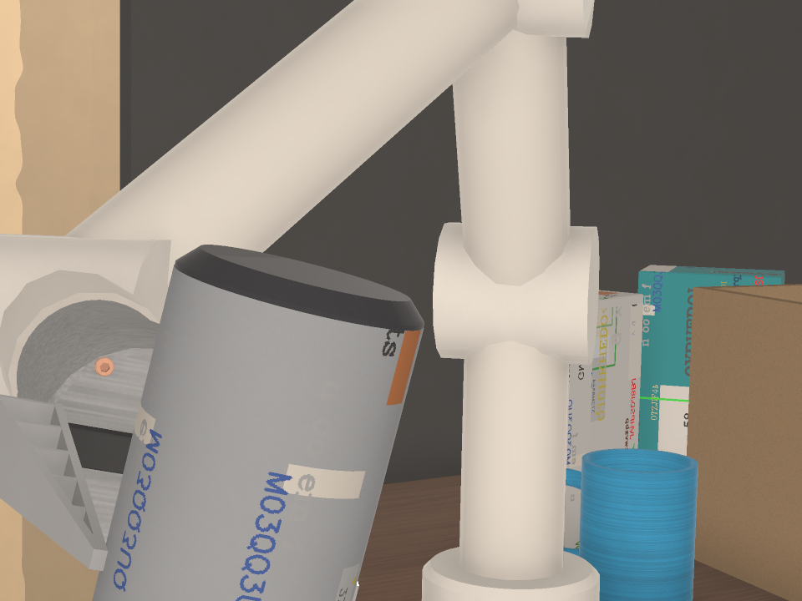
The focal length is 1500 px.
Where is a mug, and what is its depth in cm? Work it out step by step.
Pixel: (638, 522)
Endpoints: (579, 523), (695, 526)
Span in the image = √((695 - 579)² + (526 - 523)²) = 116 px
True span ≈ 6.4 cm
Distance from the camera = focal length · true span / span in the image = 1500 · 6.4 / 116 = 82.8 cm
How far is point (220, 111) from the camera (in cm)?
59.5
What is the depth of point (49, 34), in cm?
319.6
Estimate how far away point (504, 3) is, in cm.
64.3
